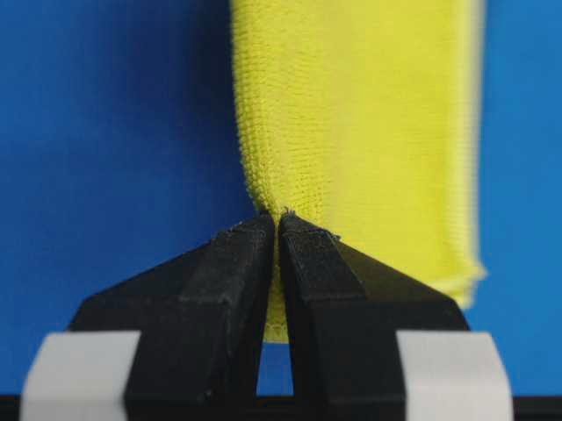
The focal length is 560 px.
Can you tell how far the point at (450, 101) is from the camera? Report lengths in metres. 0.228 metres.
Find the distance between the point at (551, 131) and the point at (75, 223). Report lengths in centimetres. 20.4 centimetres.
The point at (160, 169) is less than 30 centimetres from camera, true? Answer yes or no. Yes.
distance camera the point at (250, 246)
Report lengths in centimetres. 12.1 centimetres.
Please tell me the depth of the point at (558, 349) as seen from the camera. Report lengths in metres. 0.243 metres.
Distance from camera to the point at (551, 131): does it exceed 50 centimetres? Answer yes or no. No.
